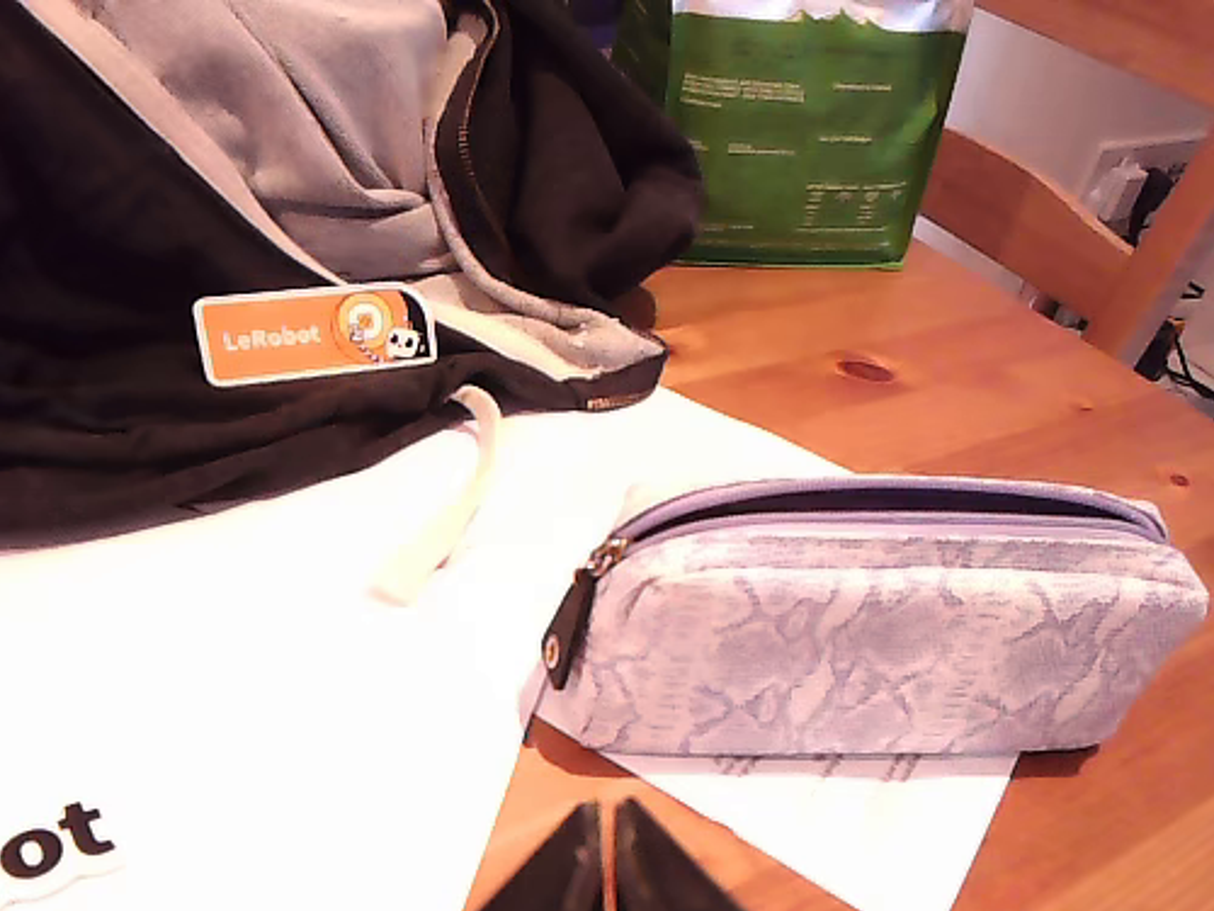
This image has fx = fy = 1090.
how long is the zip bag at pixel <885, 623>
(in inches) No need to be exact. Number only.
7
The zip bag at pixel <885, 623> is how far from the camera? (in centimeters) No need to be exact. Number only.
31
